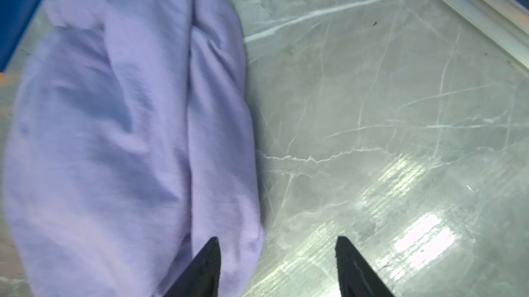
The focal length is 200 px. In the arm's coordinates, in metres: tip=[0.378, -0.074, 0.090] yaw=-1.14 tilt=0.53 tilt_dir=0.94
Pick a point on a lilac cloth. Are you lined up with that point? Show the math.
Lilac cloth: at (129, 164)
Going straight down, the gripper lands at: (302, 194)
Gap right in the image ≈ -0.105 m
Gap up in the image ≈ 0.032 m
Image right, in the arm's axes = (cos(yaw), sin(yaw)) = (cos(-1.14), sin(-1.14)) = (0.418, -0.909)
Image up, in the arm's axes = (-sin(yaw), cos(yaw)) = (0.909, 0.418)
Move = gap right × image right + gap up × image up = -0.105 × (0.418, -0.909) + 0.032 × (0.909, 0.418) = (-0.015, 0.109) m
Goal = tip + move = (0.378, -0.074) + (-0.015, 0.109) = (0.363, 0.035) m
Distance to move = √((-0.015)² + 0.109²) = 0.110 m
Lined up (within 0.02 m)? 0.110 ≥ 0.02, so no
